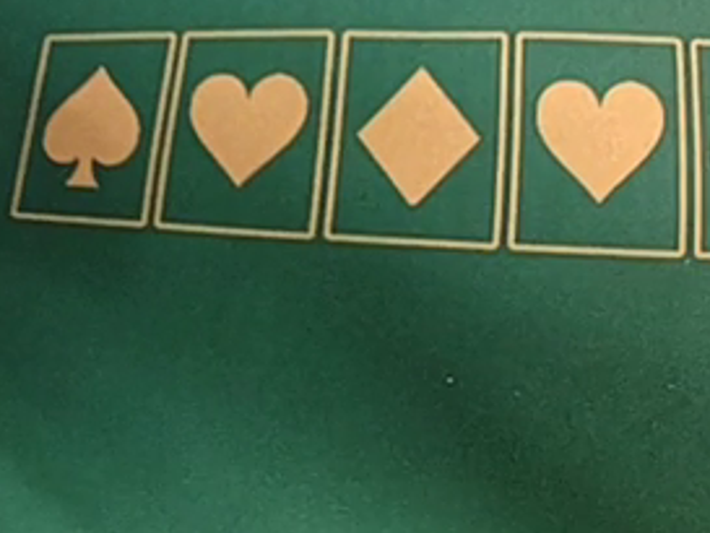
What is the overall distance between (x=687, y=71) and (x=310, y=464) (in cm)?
13.3

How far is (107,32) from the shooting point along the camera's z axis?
9.44 inches

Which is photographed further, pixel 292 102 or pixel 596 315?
pixel 292 102

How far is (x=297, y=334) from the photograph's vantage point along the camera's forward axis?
0.708 feet

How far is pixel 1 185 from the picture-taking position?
0.238m

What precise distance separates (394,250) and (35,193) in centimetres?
10.2

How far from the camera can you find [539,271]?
207 mm

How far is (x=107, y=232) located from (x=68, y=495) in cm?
7.1

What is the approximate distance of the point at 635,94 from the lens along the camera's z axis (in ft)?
0.687

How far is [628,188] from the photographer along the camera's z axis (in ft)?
0.677

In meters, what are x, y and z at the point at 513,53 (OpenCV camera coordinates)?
(0.041, -0.053, 0.217)

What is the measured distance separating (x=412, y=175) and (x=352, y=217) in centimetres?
1.8

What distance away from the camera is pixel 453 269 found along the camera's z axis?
0.211 meters

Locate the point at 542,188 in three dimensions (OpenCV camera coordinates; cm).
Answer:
(4.5, -1.8, 21.1)

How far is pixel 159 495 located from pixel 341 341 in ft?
0.197

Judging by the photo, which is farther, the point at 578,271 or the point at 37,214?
the point at 37,214

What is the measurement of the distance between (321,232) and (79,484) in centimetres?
9.1

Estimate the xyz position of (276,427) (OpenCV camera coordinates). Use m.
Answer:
(-0.018, 0.039, 0.213)

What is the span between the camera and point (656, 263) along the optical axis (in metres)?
0.202

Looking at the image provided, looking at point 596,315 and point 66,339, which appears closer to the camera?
point 596,315

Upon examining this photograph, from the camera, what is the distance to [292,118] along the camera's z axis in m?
0.225
